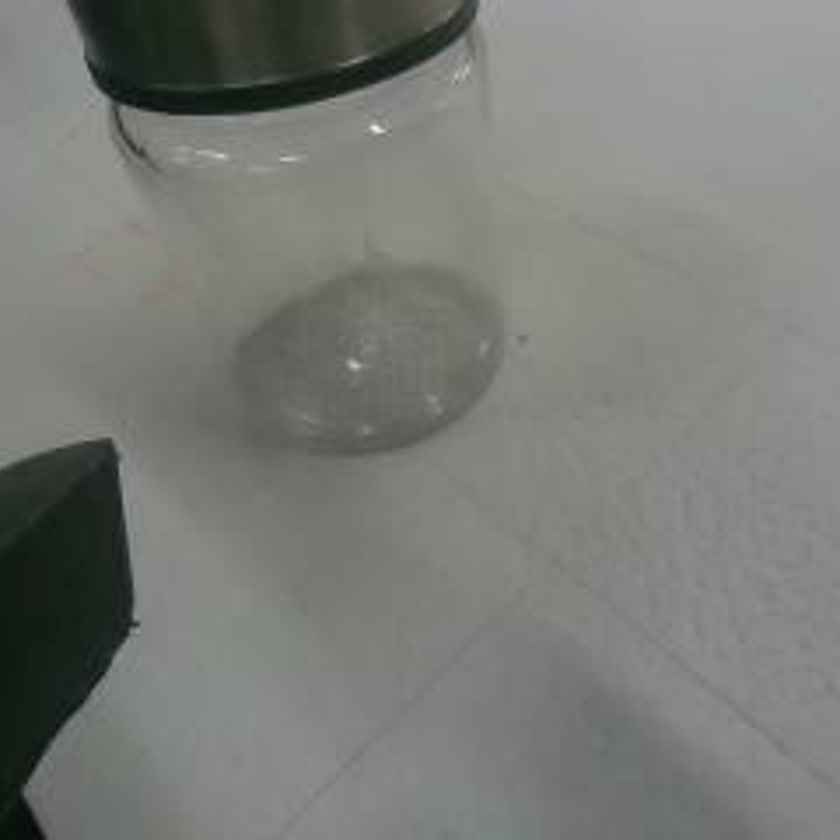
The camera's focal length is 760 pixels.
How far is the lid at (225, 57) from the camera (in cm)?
12.6
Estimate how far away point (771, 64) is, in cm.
27.9
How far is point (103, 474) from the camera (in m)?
0.084
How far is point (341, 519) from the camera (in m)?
0.180
